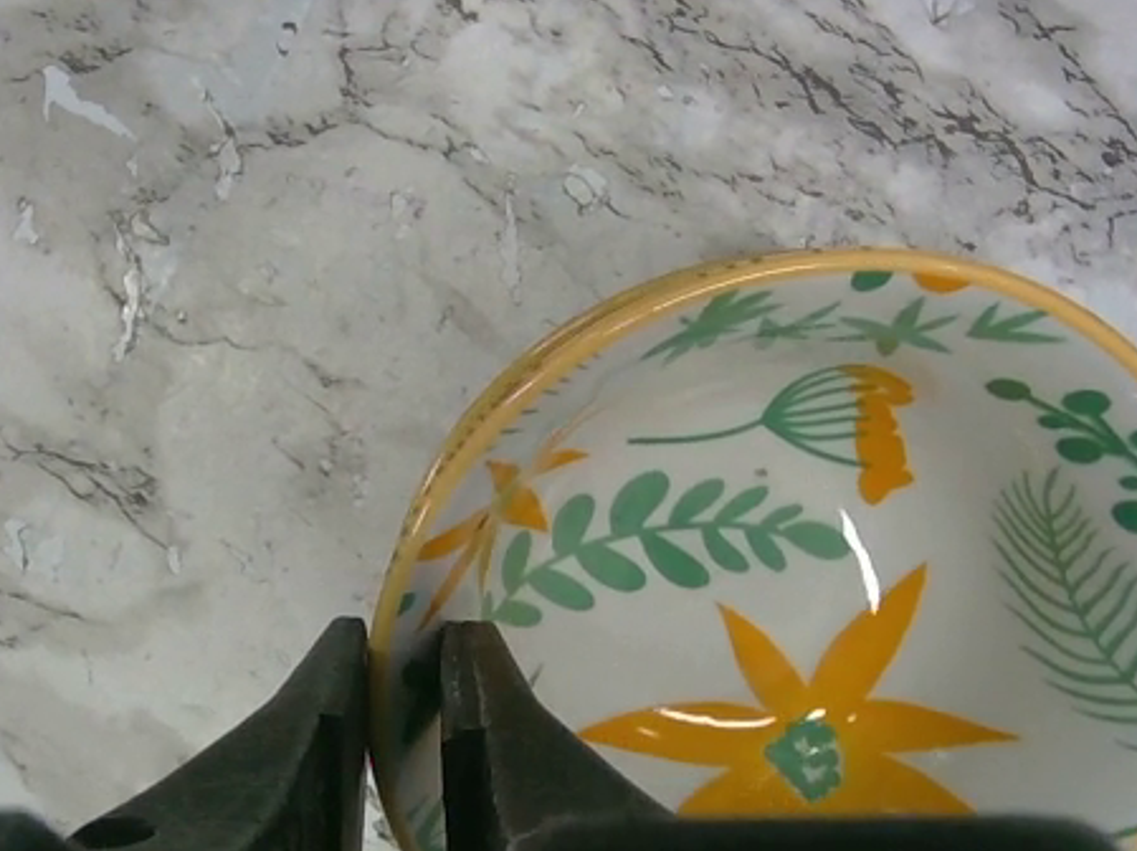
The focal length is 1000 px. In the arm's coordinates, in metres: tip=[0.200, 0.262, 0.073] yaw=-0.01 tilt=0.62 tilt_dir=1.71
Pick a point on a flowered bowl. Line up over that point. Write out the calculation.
Flowered bowl: pixel (836, 533)
Going straight down, the gripper lands at: (409, 636)
Error right in the image ~ 0.070 m
Error up in the image ~ 0.008 m
Image right, in the arm's axes = (cos(yaw), sin(yaw)) = (cos(-0.01), sin(-0.01)) = (1.000, -0.010)
Image up, in the arm's axes = (-sin(yaw), cos(yaw)) = (0.010, 1.000)
Move = error right * image right + error up * image up = 0.070 * (1.000, -0.010) + 0.008 * (0.010, 1.000) = (0.070, 0.007) m
Target = tip + move = (0.200, 0.262) + (0.070, 0.007) = (0.270, 0.269) m
Length of the move = sqrt(0.070**2 + 0.007**2) = 0.070 m
Lined up to begin with (within 0.02 m)? 0.070 >= 0.02, so no
